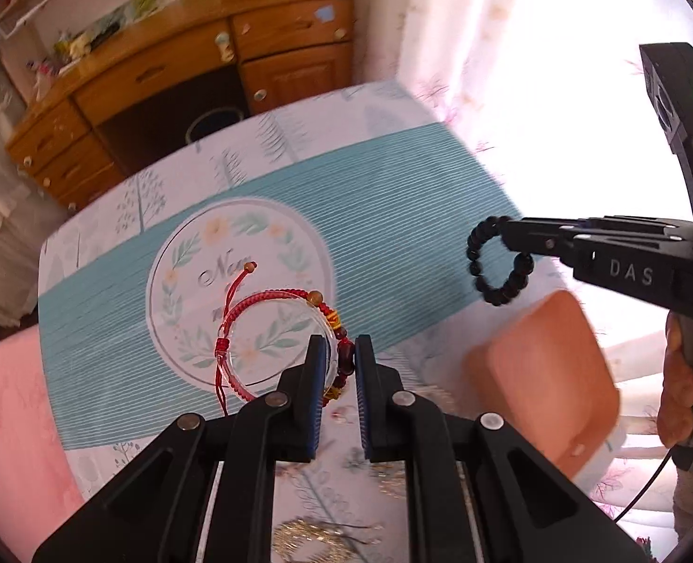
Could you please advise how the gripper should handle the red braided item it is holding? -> Grip it gently and keep its loose cord ends clear of the jaws so they don't snag.
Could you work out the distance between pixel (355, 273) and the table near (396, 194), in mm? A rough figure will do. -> 104 millimeters
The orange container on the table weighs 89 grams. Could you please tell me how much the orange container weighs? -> 89 grams
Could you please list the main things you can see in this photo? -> Bracelets, grippers, a table, an orange container, wooden drawers, curtains
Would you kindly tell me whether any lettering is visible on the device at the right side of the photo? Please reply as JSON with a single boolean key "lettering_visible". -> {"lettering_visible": true}
